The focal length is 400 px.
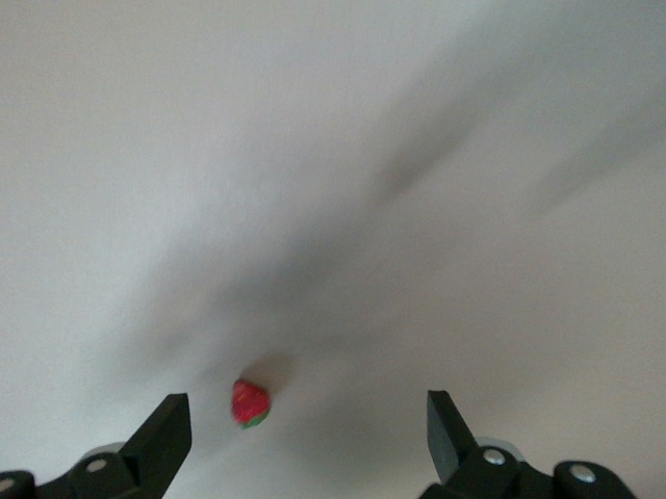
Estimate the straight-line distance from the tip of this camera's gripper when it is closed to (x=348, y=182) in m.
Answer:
0.134

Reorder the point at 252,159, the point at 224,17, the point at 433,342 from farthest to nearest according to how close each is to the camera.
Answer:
the point at 433,342 > the point at 252,159 > the point at 224,17

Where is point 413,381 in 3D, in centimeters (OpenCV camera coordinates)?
(6.0, 10.0, 31.0)

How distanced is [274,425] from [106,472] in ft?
0.881

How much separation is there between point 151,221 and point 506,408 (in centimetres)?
29.8

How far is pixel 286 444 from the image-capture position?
357 millimetres

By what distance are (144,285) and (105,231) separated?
0.158 ft

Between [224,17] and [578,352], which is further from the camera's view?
[578,352]

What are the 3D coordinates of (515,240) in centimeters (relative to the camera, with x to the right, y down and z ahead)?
(11.1, -0.6, 24.8)

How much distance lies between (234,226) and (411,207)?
11.8 cm

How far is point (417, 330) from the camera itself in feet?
0.948

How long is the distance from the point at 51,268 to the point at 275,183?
0.198 m

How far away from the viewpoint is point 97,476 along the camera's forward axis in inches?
3.88

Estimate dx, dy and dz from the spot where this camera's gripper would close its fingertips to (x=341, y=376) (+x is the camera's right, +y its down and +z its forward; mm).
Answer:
(16, 39, 153)

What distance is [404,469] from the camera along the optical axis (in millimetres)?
354

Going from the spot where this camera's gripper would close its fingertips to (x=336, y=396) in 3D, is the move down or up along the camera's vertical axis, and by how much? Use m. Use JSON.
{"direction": "down", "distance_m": 0.058}

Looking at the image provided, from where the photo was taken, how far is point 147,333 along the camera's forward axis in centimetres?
32.5

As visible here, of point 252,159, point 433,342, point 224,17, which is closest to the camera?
point 224,17

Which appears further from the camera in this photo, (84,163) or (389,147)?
(84,163)

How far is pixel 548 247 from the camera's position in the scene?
0.808 ft

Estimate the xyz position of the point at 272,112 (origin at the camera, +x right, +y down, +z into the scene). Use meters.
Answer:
(-0.038, -0.082, 0.238)

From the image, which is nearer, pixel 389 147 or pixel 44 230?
pixel 389 147

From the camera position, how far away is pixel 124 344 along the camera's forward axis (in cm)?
33.4

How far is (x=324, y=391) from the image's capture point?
12.81 inches

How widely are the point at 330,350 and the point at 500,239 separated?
0.147 meters

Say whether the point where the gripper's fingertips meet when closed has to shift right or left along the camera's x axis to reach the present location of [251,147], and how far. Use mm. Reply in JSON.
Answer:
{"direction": "left", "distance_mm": 41}

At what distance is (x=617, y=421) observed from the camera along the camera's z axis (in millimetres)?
300
